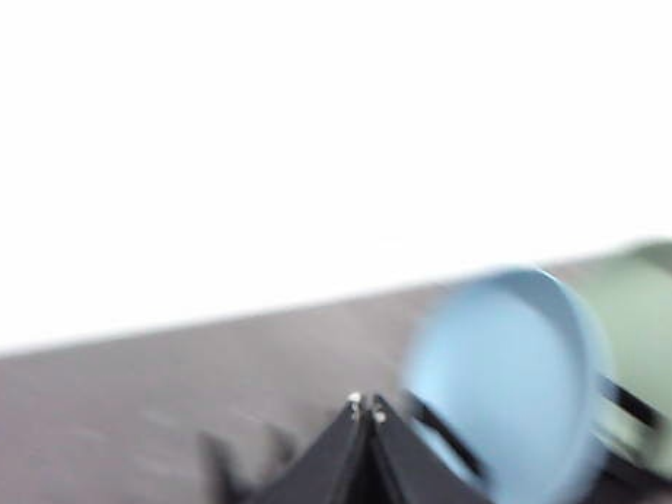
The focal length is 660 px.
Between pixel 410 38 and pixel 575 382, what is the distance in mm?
539

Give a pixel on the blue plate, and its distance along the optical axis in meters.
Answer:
(509, 385), 0.501 meters

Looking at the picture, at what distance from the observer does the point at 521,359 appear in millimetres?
499

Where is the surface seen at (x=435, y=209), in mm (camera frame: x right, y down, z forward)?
(145, -63, 964)

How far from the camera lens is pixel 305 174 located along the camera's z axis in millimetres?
863

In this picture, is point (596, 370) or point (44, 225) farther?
point (44, 225)

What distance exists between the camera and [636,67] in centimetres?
98.3

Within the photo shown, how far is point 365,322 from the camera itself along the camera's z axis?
79.6 centimetres

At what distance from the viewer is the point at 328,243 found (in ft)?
3.003

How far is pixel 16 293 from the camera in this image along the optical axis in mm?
772

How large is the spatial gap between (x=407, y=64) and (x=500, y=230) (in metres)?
0.316

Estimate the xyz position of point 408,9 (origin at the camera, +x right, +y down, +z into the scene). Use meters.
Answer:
(0.089, -0.295, 0.820)

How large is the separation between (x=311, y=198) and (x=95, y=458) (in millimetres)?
433

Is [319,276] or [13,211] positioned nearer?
[13,211]

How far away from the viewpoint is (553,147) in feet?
3.270

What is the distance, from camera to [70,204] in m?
0.764

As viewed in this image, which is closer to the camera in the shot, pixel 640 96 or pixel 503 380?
pixel 503 380

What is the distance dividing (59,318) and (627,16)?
33.52 inches
